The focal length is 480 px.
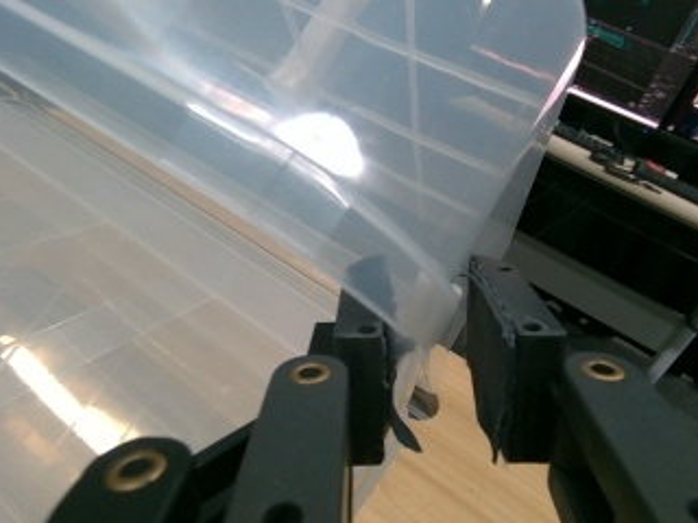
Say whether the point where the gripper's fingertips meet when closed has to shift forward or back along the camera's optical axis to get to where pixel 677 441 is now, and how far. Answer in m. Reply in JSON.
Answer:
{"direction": "back", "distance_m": 0.059}

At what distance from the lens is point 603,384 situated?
0.211ft

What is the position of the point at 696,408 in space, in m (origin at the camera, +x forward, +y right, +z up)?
(1.676, 1.313, -0.556)

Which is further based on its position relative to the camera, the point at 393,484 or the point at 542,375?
the point at 393,484

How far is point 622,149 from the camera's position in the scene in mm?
1384

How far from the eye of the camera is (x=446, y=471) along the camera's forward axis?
32.9cm

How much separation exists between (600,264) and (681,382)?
0.628 meters

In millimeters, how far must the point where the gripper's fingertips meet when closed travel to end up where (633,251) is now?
1847

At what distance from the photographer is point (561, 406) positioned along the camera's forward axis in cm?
6.9

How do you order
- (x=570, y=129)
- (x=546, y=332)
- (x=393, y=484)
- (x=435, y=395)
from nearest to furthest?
(x=546, y=332) → (x=393, y=484) → (x=435, y=395) → (x=570, y=129)

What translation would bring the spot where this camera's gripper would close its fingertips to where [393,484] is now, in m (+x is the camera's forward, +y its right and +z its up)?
(0.196, 0.012, -0.139)

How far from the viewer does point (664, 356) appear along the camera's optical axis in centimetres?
141.7

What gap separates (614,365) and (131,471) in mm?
68

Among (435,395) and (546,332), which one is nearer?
(546,332)

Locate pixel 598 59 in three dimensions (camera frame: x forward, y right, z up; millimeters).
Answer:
(1321, 729, 590)

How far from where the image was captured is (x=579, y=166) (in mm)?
967

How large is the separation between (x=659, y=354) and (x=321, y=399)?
1710 millimetres

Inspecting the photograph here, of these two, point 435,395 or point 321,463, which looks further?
point 435,395

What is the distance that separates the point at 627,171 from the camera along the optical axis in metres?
1.134

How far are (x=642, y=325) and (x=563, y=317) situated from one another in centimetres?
51.7

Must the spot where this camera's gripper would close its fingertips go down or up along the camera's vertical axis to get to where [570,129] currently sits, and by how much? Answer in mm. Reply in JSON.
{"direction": "up", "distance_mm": 391}

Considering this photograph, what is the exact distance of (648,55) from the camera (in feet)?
4.119

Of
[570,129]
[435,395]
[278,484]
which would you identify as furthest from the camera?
[570,129]

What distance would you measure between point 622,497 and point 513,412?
2.6cm

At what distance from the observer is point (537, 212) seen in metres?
1.752

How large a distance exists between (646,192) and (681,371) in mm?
1258

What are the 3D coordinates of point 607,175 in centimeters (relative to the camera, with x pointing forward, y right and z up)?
(103.6, 59.1, 19.7)
